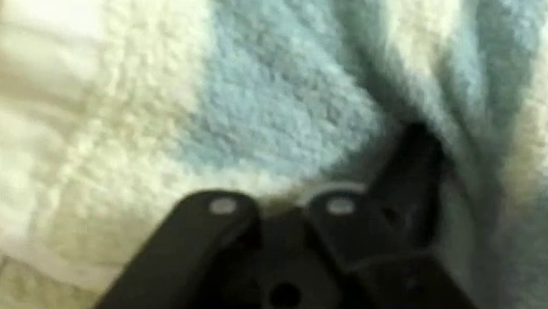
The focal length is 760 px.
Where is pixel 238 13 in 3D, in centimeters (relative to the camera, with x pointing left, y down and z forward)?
(0.6, -2.6, 14.0)

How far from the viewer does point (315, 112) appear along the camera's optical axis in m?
0.142

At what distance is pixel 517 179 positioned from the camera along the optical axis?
13.5cm

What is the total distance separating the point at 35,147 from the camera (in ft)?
0.456

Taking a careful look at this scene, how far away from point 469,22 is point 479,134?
0.021 m

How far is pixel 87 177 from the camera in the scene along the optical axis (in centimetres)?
13.9

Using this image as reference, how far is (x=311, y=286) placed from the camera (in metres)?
0.118

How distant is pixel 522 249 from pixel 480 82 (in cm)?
3.2

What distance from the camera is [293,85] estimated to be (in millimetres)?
141

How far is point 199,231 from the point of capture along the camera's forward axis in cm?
11.7

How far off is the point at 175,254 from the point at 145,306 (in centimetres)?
1.2

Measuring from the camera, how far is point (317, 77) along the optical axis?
141mm

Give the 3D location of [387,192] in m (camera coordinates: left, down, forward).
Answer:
(-0.019, 0.006, 0.128)

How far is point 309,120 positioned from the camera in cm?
14.2

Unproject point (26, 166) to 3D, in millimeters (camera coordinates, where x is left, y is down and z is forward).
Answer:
(43, 2, 139)

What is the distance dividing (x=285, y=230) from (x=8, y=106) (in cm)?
5.4
